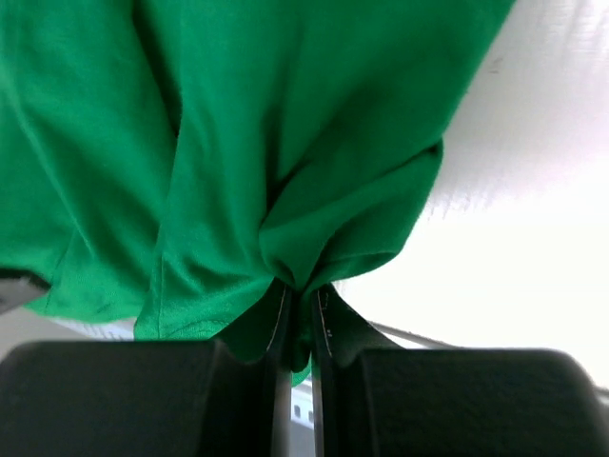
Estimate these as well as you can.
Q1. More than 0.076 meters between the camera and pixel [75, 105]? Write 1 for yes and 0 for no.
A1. 1

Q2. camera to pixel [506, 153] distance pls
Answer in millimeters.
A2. 122 millimeters

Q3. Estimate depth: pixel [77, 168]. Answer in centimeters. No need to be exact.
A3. 14 centimeters

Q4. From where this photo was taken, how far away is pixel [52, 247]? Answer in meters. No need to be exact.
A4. 0.14 meters

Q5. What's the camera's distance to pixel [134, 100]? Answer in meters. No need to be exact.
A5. 0.12 meters

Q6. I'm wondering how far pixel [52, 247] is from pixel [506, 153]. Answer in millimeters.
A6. 171 millimeters

